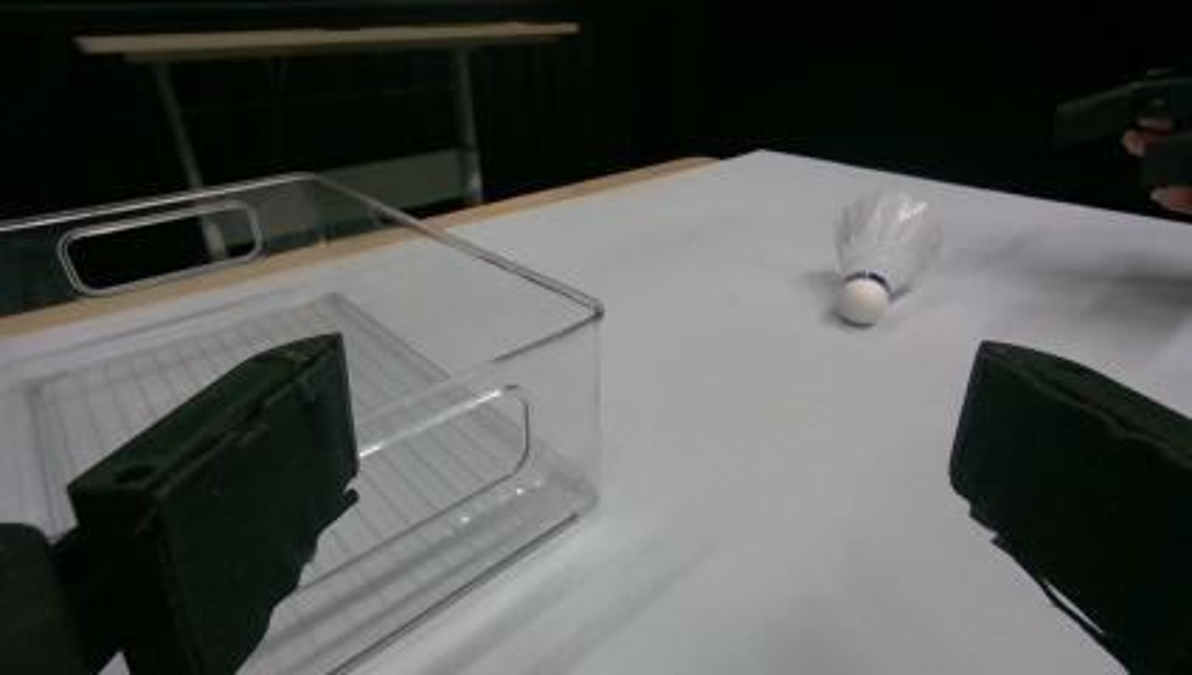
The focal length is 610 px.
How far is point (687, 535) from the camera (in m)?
0.205
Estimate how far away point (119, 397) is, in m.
0.280
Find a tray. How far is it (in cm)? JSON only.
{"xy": [470, 330], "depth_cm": 25.7}
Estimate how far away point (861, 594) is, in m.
0.184
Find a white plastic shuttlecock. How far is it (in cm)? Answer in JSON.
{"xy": [886, 226], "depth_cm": 35.1}
